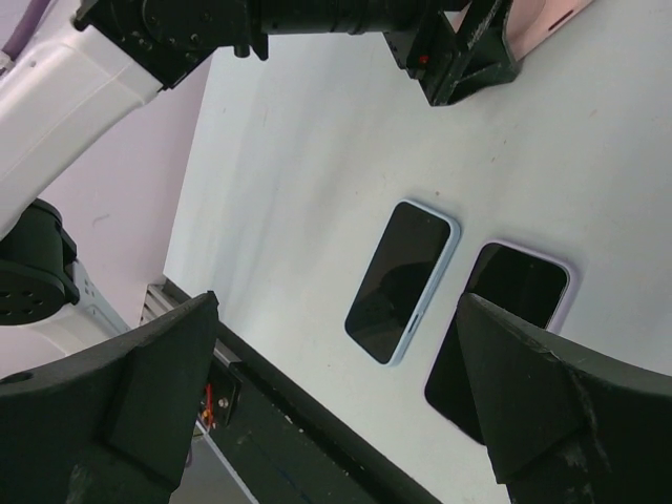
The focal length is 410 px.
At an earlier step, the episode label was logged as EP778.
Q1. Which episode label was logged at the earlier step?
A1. The episode label logged was EP778.

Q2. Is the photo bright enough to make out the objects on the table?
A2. Yes, the lighting is bright enough to make out the objects clearly.

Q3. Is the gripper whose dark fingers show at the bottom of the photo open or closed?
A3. The gripper is open, with its two fingers spread wide apart.

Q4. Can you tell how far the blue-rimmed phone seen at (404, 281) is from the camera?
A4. 0.377 metres

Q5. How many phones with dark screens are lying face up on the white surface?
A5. Two phones

